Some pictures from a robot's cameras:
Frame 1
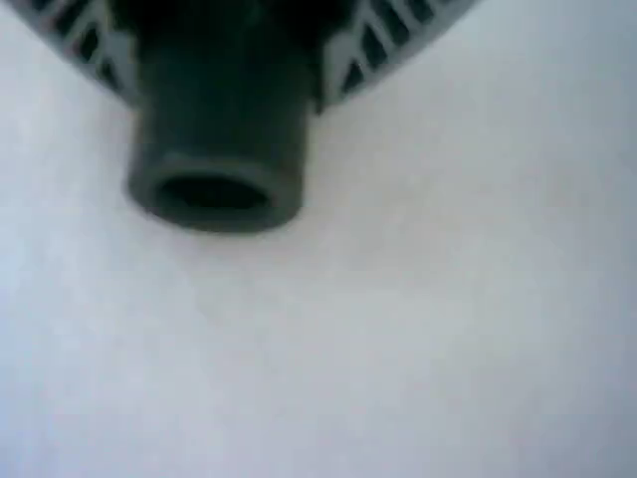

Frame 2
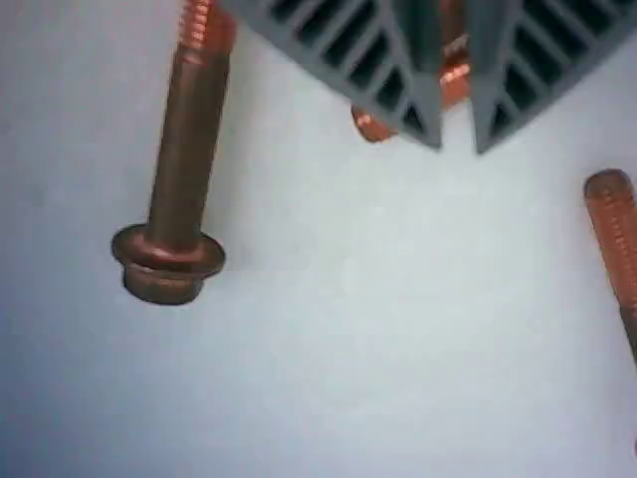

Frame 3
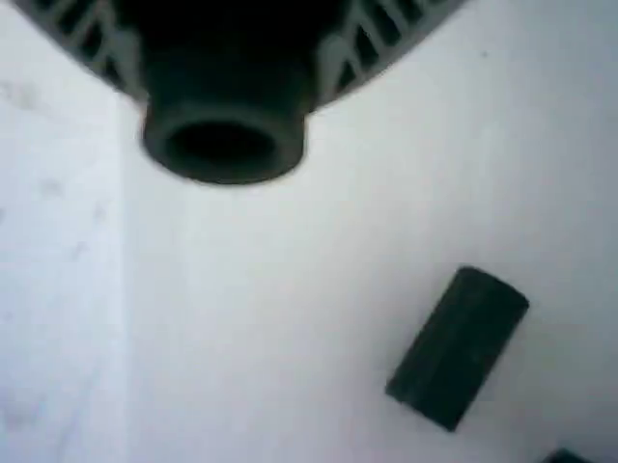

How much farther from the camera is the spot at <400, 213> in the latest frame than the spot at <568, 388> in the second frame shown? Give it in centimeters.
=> 7.7 centimeters
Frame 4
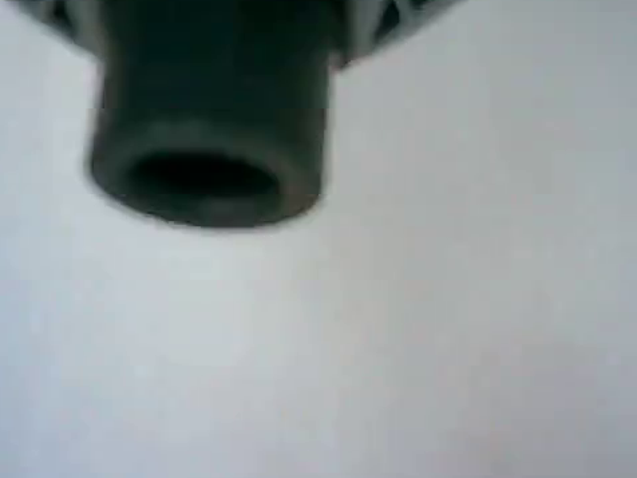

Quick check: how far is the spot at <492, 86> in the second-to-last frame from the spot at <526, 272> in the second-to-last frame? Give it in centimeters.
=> approximately 9.7 centimeters
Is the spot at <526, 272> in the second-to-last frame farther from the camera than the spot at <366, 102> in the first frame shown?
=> yes
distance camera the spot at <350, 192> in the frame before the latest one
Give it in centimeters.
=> approximately 22.4 centimeters
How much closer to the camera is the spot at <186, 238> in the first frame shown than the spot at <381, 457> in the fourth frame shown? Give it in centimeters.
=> 9.2 centimeters
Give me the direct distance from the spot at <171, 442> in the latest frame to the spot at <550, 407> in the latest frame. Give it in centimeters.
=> approximately 14.4 centimeters
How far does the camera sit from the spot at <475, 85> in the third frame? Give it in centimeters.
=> approximately 21.7 centimeters
